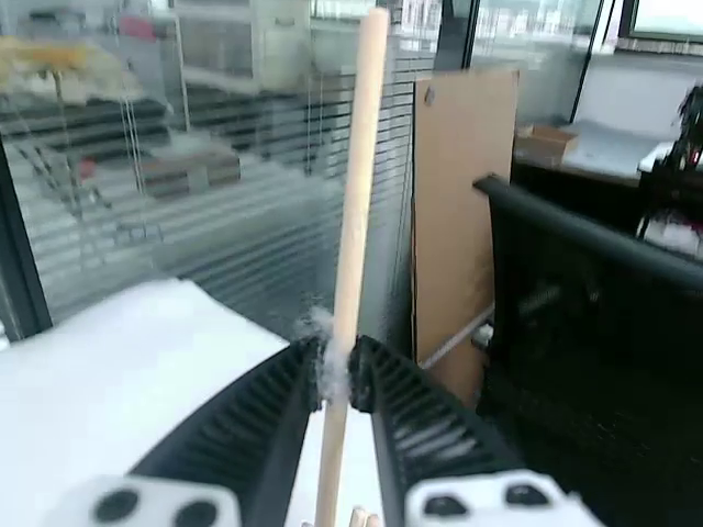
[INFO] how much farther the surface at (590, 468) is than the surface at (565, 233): 22 cm.
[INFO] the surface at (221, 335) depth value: 60 cm.
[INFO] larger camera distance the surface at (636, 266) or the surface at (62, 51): The surface at (62, 51).
